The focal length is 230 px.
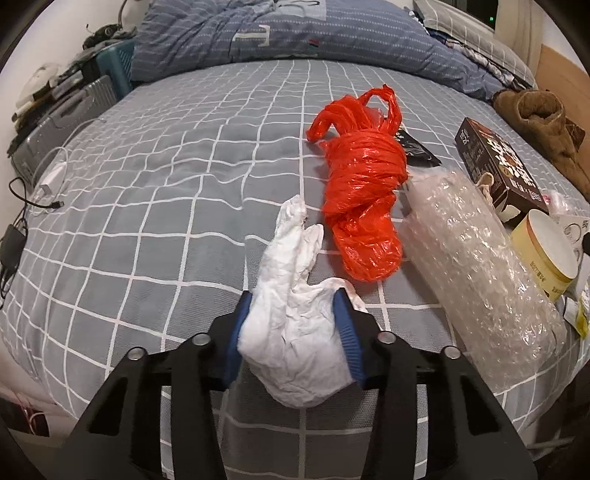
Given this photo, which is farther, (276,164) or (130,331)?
(276,164)

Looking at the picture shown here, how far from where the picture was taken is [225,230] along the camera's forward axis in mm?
152

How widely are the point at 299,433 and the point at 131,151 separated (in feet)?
1.216

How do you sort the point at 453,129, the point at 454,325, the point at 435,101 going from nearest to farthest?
the point at 454,325
the point at 453,129
the point at 435,101

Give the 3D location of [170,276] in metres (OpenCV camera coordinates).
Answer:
(-0.084, 0.023, 0.138)

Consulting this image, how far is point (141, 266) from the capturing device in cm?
14.3

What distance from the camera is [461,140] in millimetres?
221

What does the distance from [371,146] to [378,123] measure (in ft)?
0.117

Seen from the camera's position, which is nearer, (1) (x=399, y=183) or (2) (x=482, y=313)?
(2) (x=482, y=313)

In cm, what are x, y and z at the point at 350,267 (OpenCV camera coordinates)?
(3.0, 1.3, 11.6)

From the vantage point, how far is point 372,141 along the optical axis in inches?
5.24

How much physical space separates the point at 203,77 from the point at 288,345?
733mm

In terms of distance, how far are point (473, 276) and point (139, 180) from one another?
306 millimetres

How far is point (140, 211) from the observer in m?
0.171

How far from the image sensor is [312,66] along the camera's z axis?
0.521 meters

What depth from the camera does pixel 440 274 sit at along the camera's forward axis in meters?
0.113

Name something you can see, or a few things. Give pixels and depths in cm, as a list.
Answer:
- crumpled white tissue [295,332]: 9.2 cm
- grey checked bed sheet [147,207]: 17.4 cm
- red plastic bag [363,192]: 12.7 cm

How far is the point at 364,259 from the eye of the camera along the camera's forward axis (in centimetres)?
11.4
